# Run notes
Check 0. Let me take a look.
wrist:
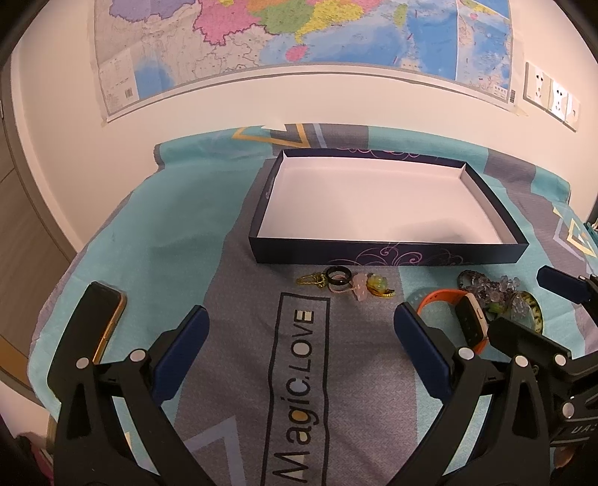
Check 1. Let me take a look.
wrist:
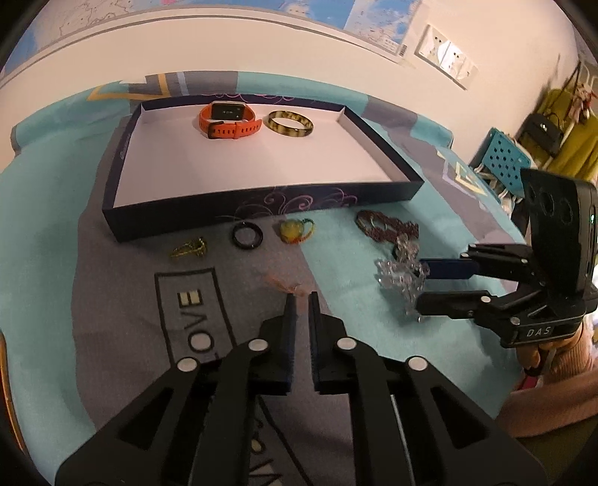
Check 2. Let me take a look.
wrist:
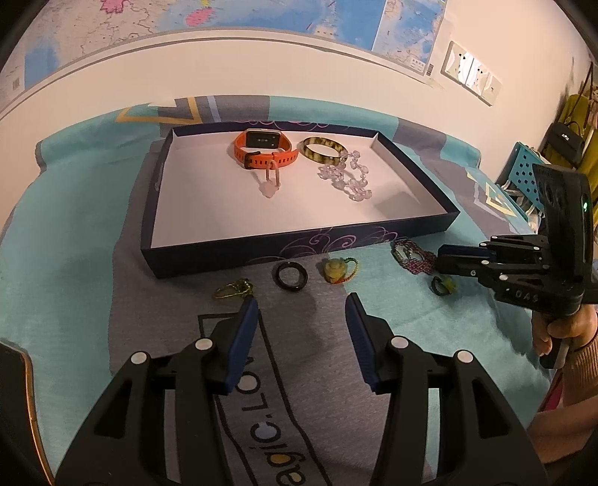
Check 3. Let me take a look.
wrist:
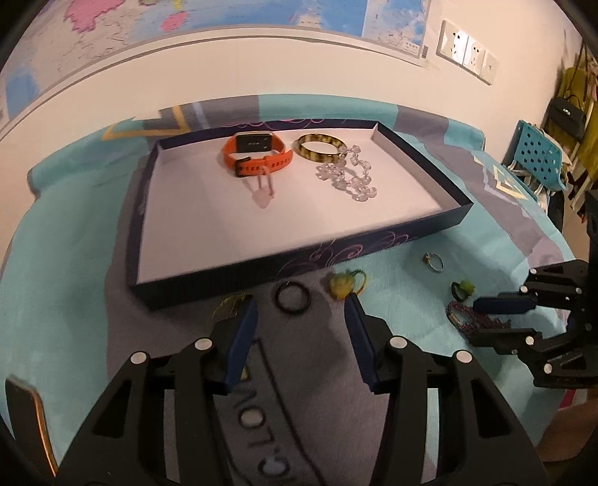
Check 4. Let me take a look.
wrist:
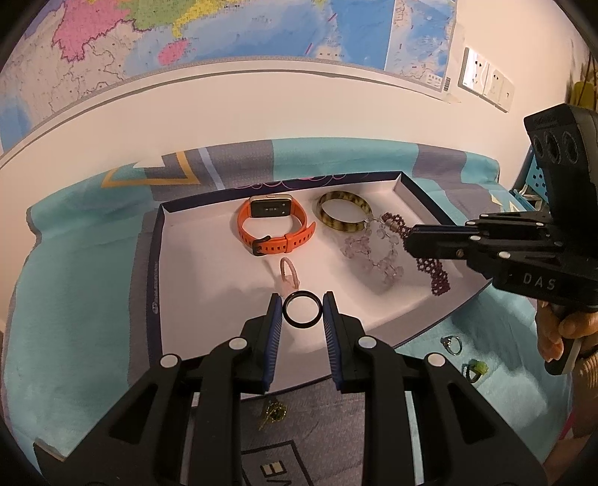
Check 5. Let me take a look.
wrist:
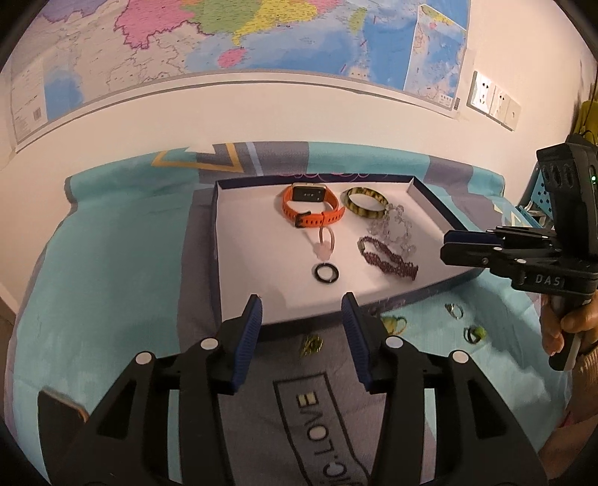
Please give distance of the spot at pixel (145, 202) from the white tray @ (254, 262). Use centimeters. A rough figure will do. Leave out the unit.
20
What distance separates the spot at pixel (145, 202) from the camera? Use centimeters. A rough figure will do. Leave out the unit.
26
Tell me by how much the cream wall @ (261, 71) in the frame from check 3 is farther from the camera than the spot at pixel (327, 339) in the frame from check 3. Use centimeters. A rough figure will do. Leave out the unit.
13
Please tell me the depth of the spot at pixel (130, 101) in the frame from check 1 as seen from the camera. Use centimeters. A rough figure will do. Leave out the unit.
22
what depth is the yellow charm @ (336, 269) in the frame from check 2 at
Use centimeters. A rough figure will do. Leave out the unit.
16
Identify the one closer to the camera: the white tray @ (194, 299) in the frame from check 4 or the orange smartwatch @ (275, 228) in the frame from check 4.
white tray
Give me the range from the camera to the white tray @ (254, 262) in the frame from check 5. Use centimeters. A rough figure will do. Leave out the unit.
21
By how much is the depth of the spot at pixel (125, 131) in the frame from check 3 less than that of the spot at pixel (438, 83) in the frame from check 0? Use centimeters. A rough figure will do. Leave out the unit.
5
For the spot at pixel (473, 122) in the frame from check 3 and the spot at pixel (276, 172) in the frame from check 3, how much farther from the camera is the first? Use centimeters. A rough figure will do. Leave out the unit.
21
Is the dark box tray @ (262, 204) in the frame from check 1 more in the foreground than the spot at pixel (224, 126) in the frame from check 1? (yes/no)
yes
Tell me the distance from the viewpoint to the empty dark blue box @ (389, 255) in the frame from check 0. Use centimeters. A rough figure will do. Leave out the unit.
19
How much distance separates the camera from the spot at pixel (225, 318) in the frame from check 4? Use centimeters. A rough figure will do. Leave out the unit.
16
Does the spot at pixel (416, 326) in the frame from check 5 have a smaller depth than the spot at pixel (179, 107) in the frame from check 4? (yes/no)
yes
